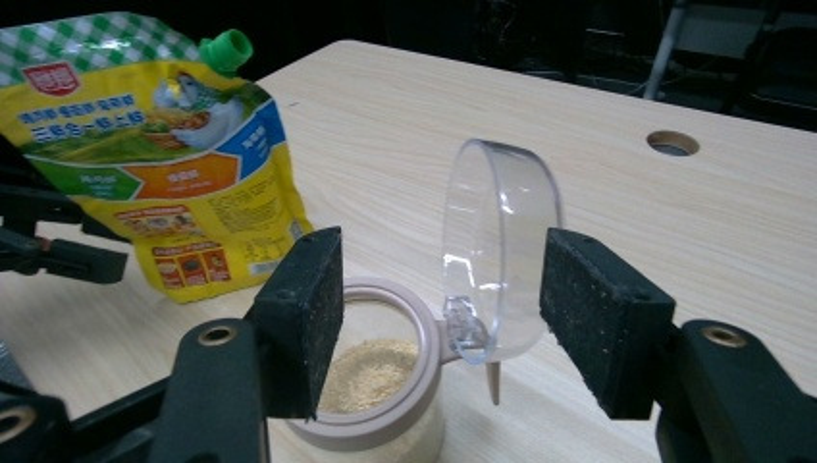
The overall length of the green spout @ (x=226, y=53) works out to 1 inch.
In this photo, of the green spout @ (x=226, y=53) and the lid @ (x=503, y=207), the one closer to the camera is the lid.
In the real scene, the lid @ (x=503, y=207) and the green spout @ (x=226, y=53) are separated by 7 inches, point to point.
